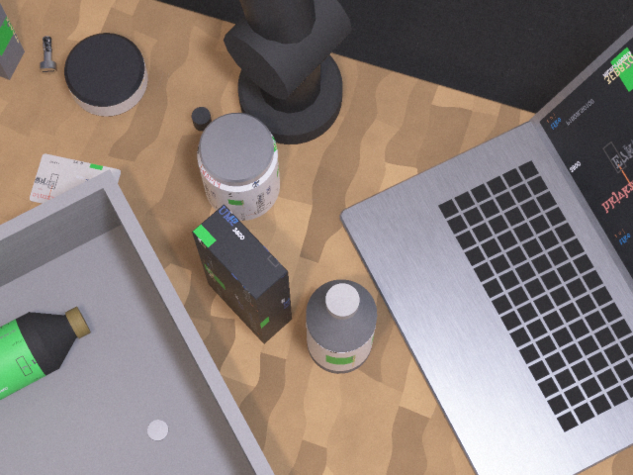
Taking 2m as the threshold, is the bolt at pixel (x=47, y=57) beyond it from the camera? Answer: No
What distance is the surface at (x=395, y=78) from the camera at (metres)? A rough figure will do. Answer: 1.4m
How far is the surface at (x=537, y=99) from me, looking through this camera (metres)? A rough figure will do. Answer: 2.1m
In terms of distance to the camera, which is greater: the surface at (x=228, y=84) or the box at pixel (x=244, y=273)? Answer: The surface at (x=228, y=84)
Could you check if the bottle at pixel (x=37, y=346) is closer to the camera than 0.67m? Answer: No
